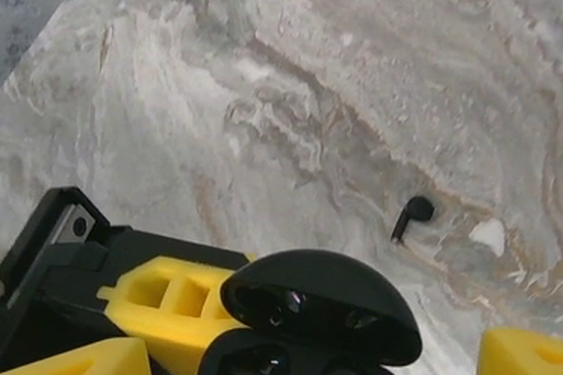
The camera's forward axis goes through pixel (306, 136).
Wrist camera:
Question: Locate the black earbud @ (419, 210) relative to the gripper fingertips. Express the answer as x, y, z in inches on the camera axes x right, y down, z forward.
Answer: (2.6, 0.4, 10.3)

Question: Please provide the x, y, z coordinates, in inches, of the case lid in a frame centered at the closed fingertips of the gripper and aligned with the camera (x right, y down, z forward).
Answer: (0.1, 0.0, 1.4)

